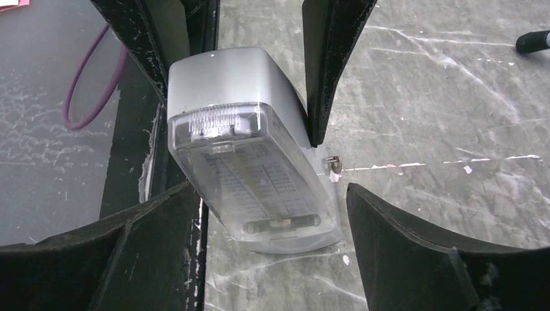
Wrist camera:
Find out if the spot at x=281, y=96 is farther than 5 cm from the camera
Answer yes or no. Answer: Yes.
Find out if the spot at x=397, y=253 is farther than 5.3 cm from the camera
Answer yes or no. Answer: Yes.
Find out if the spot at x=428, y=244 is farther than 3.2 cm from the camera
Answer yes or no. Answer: Yes.
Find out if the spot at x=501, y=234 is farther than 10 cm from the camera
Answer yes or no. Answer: Yes.
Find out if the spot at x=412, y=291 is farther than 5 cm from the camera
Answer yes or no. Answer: Yes.
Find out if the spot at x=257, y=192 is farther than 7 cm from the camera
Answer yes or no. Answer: Yes.
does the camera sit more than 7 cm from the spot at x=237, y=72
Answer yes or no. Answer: Yes.
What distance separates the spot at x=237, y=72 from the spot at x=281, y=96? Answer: 2 cm.
